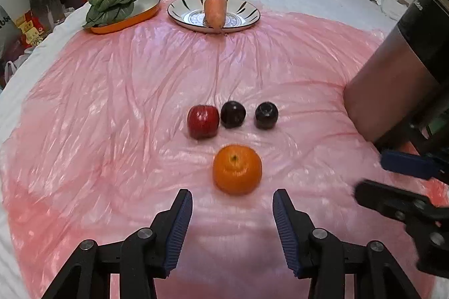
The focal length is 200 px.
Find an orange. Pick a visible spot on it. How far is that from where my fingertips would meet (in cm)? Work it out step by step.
Where the fingertips would meet: pixel (230, 195), depth: about 13.1 cm
Orange: pixel (238, 167), depth: about 16.5 cm
Ahead = object depth - fingertip depth = 16.5 - 13.1 = 3.4 cm
Right of the fingertips: about 0.6 cm
Down from the fingertips: about -1.4 cm
Total distance = sqrt(ahead^2 + right^2 + down^2) = sqrt(3.4^2 + 0.6^2 + (-1.4)^2) = 3.7 cm
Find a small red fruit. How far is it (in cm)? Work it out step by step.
Location: (202, 117)
Edges: (203, 105), (203, 138)
Size in pixels = 138 - 105 = 33 px
Actual size: about 3.3 cm
Distance = focal length * actual size / size in pixels = 200 * 3.3 / 33 = 20.0 cm
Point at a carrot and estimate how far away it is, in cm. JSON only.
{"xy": [215, 2], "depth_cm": 32.7}
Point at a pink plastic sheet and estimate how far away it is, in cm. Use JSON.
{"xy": [99, 153], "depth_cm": 17.4}
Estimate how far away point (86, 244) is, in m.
0.062
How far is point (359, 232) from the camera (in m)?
0.156
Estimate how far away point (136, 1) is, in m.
0.359
